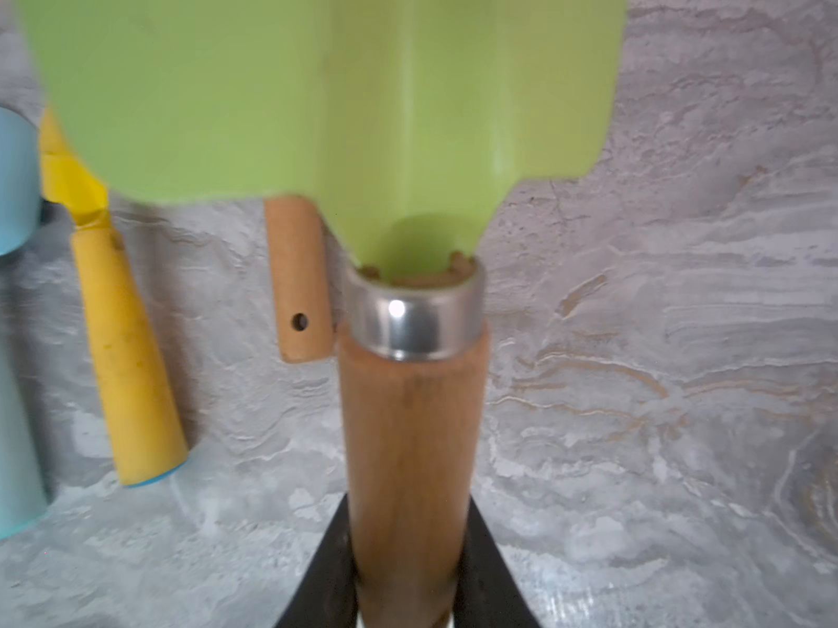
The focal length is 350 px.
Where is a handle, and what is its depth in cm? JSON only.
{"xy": [295, 236], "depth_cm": 14.1}
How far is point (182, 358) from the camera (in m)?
0.170
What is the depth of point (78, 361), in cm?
17.7
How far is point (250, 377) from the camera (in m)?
0.165
